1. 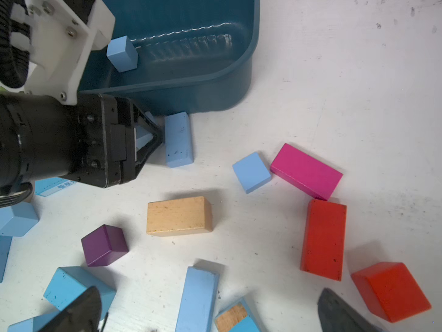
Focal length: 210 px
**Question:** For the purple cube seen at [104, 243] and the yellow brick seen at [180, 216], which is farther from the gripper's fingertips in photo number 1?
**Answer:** purple cube

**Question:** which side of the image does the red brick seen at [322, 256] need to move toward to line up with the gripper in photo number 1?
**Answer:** left

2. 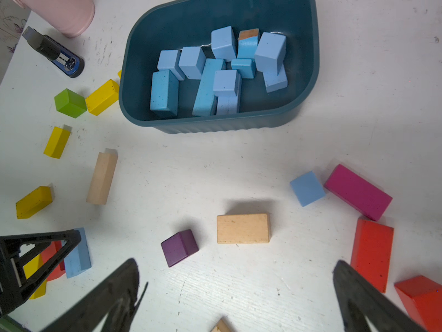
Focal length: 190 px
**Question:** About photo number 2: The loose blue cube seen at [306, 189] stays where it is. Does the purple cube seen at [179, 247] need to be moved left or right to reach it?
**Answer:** right

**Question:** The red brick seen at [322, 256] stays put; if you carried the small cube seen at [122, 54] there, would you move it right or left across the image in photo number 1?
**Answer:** right

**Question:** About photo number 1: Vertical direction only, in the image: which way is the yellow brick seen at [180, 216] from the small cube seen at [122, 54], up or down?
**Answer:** down

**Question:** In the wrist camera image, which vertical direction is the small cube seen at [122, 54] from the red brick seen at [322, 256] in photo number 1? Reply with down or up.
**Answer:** up

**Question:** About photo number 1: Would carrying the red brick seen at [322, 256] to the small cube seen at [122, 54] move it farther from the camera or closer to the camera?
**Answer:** farther

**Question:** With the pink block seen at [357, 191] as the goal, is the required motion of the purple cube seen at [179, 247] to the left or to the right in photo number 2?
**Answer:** right

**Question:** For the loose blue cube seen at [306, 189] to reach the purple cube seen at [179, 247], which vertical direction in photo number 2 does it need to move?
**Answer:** down

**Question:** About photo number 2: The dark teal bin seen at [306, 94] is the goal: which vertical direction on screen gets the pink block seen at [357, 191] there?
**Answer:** up

